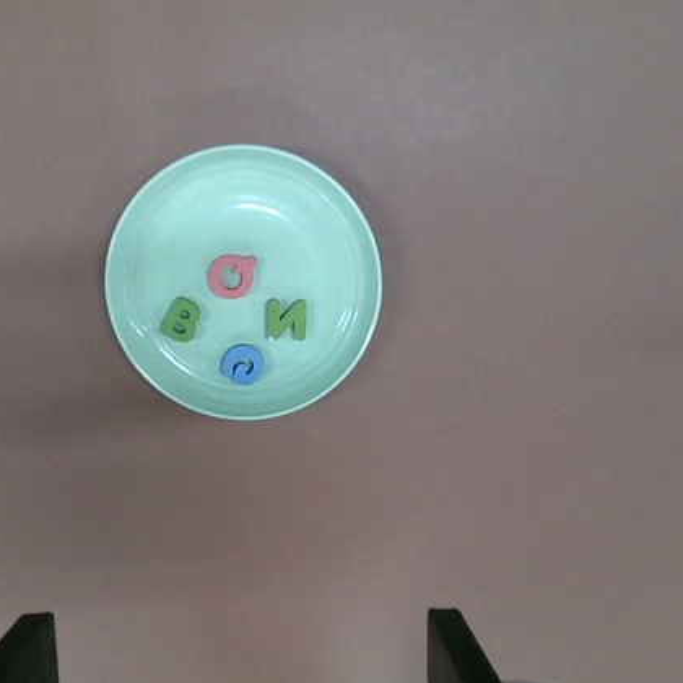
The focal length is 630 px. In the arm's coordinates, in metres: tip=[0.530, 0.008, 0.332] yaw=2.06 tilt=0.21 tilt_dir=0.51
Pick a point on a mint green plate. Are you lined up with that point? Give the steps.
Mint green plate: pixel (264, 204)
Going straight down, the gripper lands at: (262, 329)
Error right in the picture ≈ 0.003 m
Error up in the picture ≈ 0.093 m
Picture right, in the arm's axes = (cos(yaw), sin(yaw)) = (cos(2.06), sin(2.06)) = (-0.470, 0.883)
Picture up, in the arm's axes = (-sin(yaw), cos(yaw)) = (-0.883, -0.470)
Move = error right × picture right + error up × picture up = 0.003 × (-0.470, 0.883) + 0.093 × (-0.883, -0.470) = (-0.084, -0.041) m
Target = tip + move = (0.530, 0.008) + (-0.084, -0.041) = (0.446, -0.033) m
Length of the move = √((-0.084)² + (-0.041)²) = 0.093 m
Lined up (within 0.02 m)? 0.093 ≥ 0.02, so no
